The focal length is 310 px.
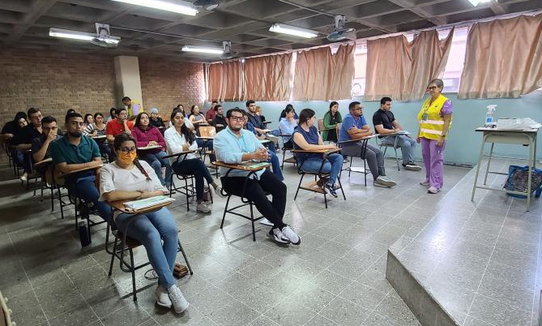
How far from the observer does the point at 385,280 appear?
8.10ft

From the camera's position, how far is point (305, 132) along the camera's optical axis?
426cm

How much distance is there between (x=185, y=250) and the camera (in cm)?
297

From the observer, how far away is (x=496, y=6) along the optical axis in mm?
4920

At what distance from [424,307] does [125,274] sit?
7.33 feet

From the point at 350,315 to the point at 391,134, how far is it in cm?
401

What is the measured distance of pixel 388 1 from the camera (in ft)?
15.9

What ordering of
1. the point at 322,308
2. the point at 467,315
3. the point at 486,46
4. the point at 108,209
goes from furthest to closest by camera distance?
the point at 486,46
the point at 108,209
the point at 322,308
the point at 467,315

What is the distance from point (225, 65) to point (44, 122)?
7466 millimetres

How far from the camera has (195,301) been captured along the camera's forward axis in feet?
7.28

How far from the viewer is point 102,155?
6.52 m

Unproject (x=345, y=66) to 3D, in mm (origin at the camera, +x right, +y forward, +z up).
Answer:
(1732, 7442, 2247)

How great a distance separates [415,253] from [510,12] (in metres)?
5.11

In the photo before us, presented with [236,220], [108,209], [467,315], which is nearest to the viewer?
[467,315]

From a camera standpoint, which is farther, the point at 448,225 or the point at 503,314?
the point at 448,225

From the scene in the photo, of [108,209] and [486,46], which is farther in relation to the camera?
[486,46]

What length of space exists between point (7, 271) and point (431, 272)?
11.1ft

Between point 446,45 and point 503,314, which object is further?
point 446,45

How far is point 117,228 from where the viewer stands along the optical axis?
7.58ft

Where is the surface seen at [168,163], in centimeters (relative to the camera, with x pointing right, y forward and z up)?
(-144, 433, -1)

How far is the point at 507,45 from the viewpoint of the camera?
539cm

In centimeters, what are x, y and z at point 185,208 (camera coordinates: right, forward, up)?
(-114, 413, -61)

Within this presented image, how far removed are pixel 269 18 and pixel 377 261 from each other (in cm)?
424
